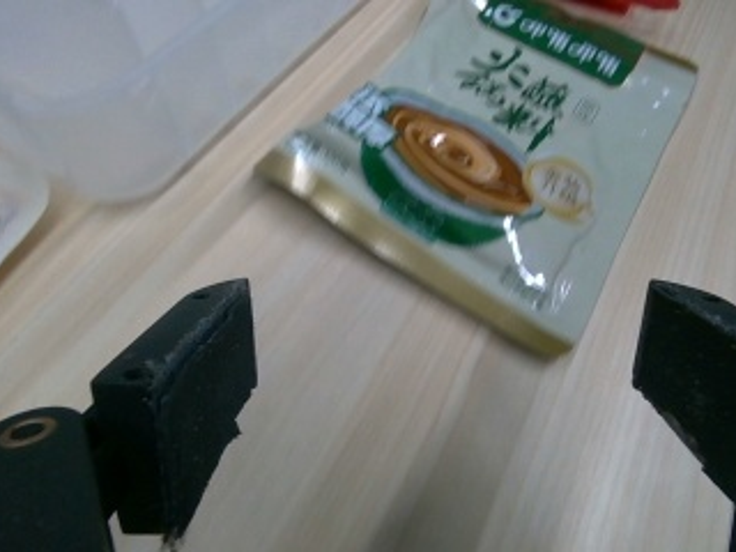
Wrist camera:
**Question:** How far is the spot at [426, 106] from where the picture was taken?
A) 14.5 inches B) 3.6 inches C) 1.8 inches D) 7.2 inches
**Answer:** D

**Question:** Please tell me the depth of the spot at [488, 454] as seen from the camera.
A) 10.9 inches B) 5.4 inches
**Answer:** B

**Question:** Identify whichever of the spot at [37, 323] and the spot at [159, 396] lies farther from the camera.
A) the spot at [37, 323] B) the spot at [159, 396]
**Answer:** A

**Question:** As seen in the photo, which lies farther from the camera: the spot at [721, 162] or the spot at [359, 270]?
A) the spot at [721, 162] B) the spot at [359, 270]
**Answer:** A

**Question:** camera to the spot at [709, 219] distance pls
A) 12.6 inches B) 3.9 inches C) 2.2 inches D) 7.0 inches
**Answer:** D

